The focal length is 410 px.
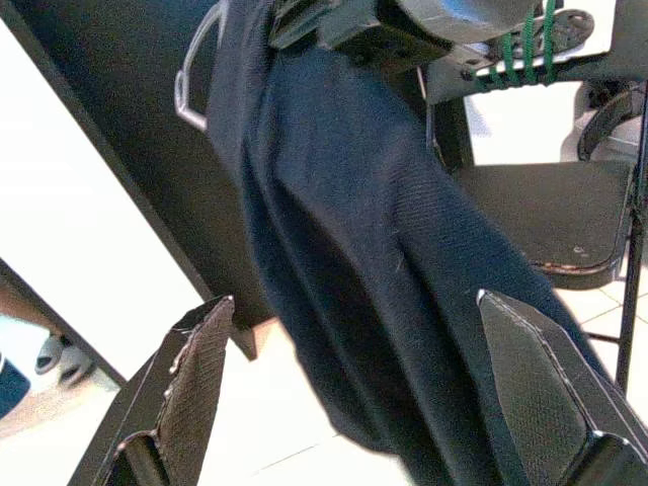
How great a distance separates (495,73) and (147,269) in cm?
85.4

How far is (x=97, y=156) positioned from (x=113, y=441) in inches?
36.30

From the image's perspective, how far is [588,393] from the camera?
0.217 ft

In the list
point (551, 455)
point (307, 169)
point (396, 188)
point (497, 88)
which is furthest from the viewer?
point (497, 88)

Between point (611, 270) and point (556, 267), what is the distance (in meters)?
0.069

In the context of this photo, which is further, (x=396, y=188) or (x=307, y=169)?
(x=307, y=169)

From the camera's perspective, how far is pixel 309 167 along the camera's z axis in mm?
205

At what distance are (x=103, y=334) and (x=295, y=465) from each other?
563 millimetres

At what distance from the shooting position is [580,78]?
27.34 inches

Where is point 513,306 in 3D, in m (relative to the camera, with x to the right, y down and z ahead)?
(0.043, 0.015, 0.091)

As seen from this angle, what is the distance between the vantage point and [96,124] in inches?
34.17

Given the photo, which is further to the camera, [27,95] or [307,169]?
[27,95]

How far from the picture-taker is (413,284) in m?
0.141

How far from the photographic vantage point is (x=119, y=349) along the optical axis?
103.1cm

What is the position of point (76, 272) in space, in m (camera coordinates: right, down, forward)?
(-0.565, 0.072, 0.929)

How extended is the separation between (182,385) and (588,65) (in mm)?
834

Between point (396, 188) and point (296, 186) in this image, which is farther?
point (296, 186)

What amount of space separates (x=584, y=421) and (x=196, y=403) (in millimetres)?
67

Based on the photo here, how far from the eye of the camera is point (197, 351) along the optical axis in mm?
82

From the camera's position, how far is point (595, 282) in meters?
0.576

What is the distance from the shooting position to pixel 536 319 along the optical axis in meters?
0.084

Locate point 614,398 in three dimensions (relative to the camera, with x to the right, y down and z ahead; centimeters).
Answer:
(4.8, 2.6, 6.6)

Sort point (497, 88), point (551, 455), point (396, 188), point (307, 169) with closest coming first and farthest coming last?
point (551, 455) < point (396, 188) < point (307, 169) < point (497, 88)
